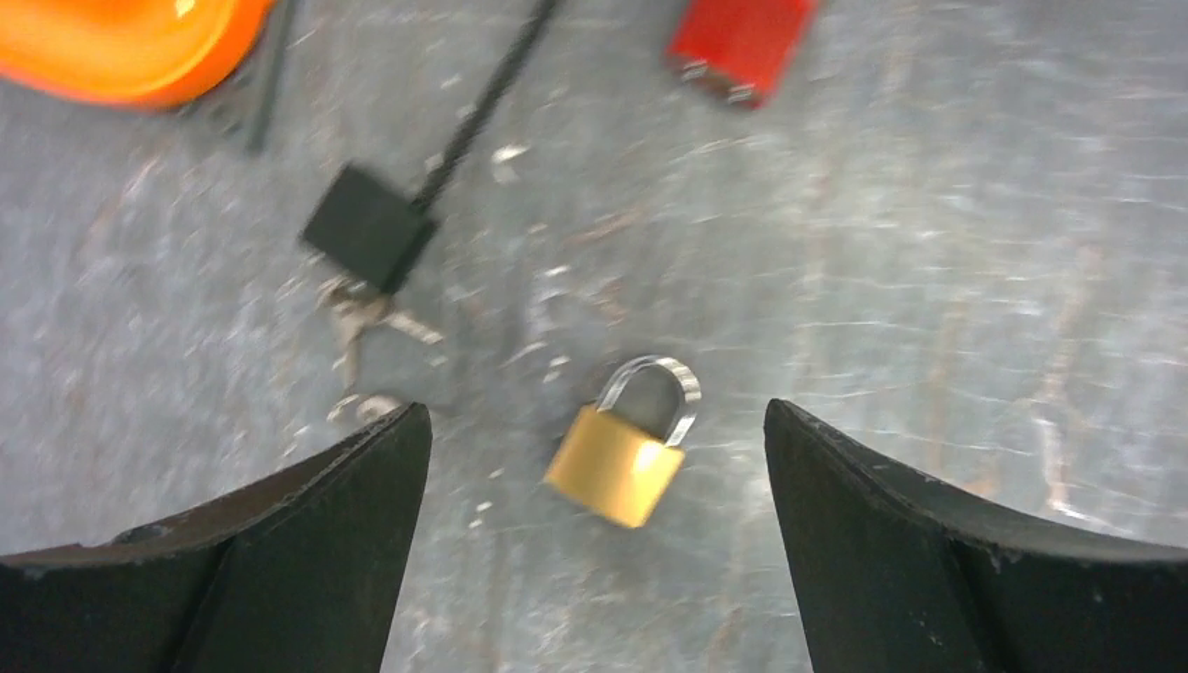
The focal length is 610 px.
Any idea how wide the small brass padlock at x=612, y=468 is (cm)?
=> Around 3.7 centimetres
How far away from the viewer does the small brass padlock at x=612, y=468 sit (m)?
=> Around 0.201 metres
